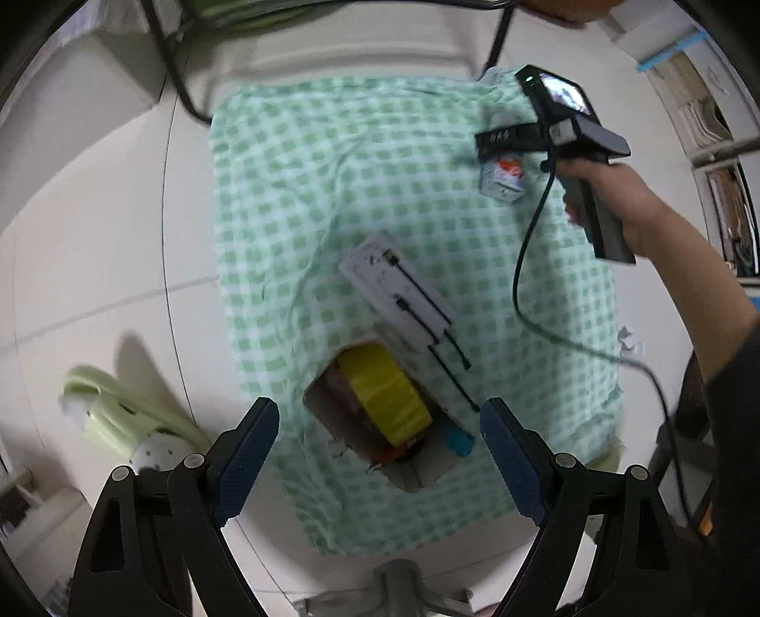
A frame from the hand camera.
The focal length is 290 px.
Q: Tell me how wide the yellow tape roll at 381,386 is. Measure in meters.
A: 0.041 m
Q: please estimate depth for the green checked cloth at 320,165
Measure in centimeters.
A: 29.7 cm
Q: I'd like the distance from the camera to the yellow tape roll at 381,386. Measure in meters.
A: 0.226 m
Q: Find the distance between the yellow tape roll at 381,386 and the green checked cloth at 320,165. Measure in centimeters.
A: 24.9 cm
